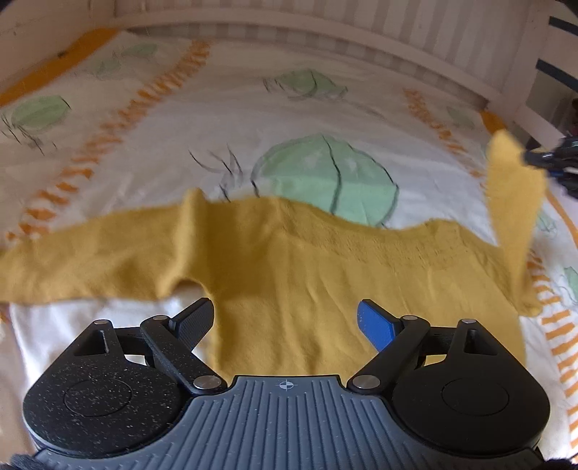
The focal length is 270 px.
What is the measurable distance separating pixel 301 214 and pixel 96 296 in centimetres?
25.2

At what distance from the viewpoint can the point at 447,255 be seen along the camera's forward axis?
316mm

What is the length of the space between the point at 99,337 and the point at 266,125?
1.592 feet

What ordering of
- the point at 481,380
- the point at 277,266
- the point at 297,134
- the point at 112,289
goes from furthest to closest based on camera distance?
1. the point at 297,134
2. the point at 277,266
3. the point at 112,289
4. the point at 481,380

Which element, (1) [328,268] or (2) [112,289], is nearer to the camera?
(2) [112,289]

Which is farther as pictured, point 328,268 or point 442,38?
point 442,38

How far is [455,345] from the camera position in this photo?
0.236ft

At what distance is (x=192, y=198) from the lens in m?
0.285

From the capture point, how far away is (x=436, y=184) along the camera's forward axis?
0.445m

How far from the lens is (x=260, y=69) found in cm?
74.5

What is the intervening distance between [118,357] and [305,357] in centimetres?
17.2

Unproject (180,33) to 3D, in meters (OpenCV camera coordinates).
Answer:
(-0.416, -0.823, 0.759)

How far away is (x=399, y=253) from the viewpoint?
0.311 meters

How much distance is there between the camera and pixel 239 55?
0.744 meters

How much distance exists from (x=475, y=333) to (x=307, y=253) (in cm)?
21.9

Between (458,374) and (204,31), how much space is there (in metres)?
1.170

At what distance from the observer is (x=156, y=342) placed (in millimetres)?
77

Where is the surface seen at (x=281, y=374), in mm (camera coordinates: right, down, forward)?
(-4, 105, 197)

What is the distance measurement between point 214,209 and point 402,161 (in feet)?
1.228

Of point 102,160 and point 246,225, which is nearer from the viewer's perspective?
point 246,225

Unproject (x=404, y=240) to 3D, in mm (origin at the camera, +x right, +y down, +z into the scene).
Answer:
(153, -3, 327)

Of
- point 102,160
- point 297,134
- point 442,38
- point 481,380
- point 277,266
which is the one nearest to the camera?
point 481,380

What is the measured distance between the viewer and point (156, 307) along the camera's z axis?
0.213 m
